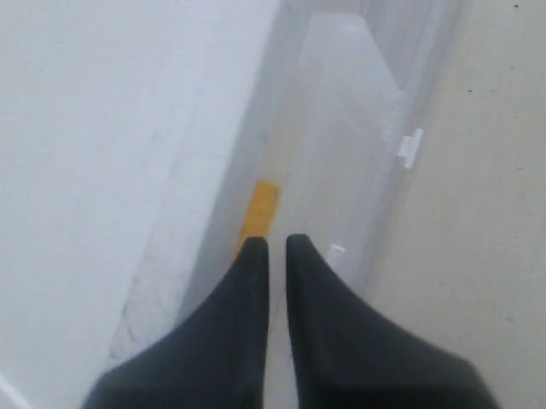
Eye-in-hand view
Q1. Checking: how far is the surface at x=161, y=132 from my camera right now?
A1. ~15 centimeters.

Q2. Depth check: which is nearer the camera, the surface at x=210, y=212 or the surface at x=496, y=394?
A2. The surface at x=210, y=212.

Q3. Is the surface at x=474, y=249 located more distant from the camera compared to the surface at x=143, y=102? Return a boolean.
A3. True

